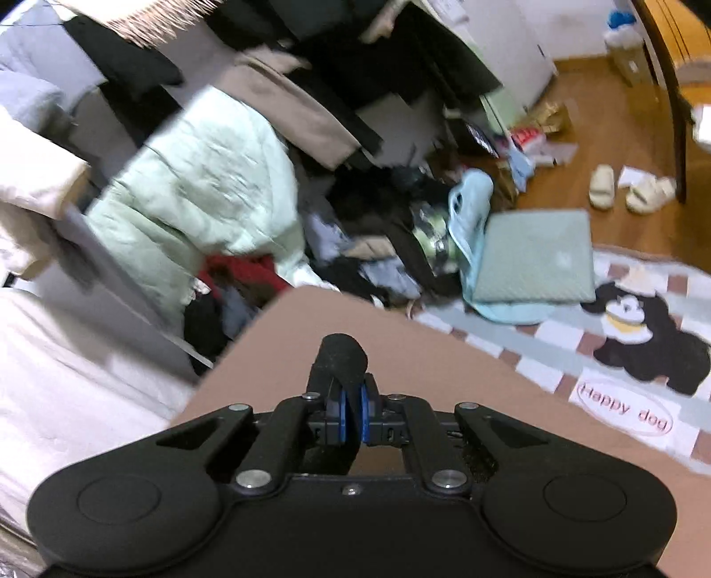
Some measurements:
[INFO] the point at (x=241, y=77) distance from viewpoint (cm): 64
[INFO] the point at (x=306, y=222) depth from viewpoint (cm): 101
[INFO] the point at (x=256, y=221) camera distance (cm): 77
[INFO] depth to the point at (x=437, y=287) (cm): 102
